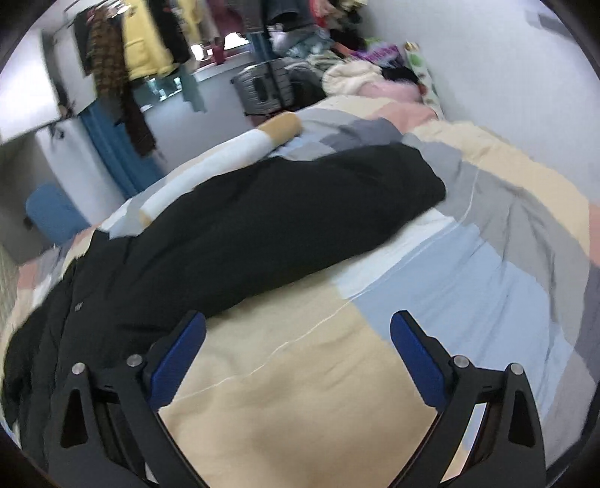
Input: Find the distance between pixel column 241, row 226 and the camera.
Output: 22.9 cm
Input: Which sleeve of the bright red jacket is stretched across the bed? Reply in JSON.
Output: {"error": "The garment stretched across the bed is black, not bright red."}
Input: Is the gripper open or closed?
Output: Open
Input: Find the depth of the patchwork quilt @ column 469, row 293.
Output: 17.3 cm
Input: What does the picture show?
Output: A gripper with blue pads is held over a bed with a multicoloured patchwork cover and a black garment on it, with hanging clothes, a suitcase and a pile of fabrics behind.
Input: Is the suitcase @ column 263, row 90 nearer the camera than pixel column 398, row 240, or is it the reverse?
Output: Pixel column 398, row 240
